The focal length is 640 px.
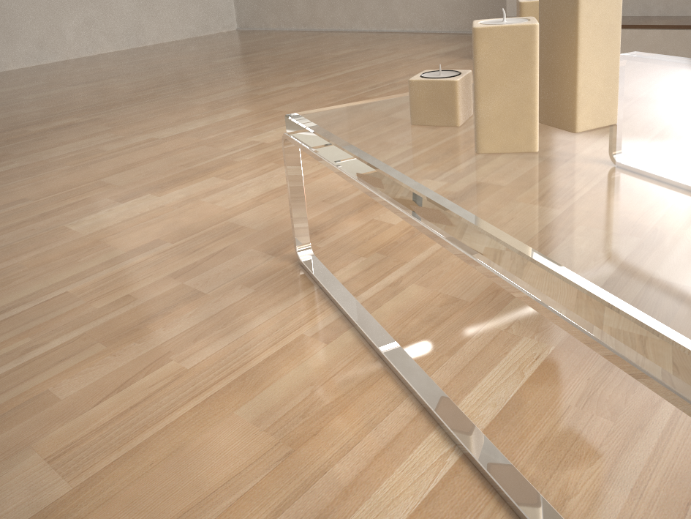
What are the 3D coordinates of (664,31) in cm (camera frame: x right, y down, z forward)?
(109, -77, 208)

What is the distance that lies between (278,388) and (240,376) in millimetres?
56

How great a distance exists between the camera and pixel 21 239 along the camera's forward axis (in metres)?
1.25

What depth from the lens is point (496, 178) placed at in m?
0.61

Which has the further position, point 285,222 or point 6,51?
point 6,51

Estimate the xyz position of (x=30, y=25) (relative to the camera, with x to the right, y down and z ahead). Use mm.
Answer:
(-1821, -1339, 3558)

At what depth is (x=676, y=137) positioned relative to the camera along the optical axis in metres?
0.68

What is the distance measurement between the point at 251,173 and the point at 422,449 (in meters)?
0.95

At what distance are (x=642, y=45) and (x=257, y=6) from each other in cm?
299

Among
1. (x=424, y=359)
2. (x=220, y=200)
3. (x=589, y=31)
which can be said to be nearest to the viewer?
(x=589, y=31)

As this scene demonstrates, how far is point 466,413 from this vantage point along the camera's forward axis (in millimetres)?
704

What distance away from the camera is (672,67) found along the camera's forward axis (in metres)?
1.00

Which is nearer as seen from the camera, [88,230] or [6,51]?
[88,230]

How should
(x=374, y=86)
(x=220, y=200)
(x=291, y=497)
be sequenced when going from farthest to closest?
1. (x=374, y=86)
2. (x=220, y=200)
3. (x=291, y=497)

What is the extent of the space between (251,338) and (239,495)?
0.26m

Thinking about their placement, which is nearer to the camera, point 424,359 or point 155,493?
point 155,493

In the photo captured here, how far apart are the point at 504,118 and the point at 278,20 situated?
4002 millimetres

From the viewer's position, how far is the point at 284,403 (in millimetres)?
747

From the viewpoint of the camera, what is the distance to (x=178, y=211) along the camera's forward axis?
1.31 meters

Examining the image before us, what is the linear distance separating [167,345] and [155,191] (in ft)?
2.12

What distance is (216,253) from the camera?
1.11 m

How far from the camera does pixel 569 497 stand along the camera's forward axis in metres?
0.60

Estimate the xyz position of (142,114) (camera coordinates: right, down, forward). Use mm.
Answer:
(-704, -497, 2176)
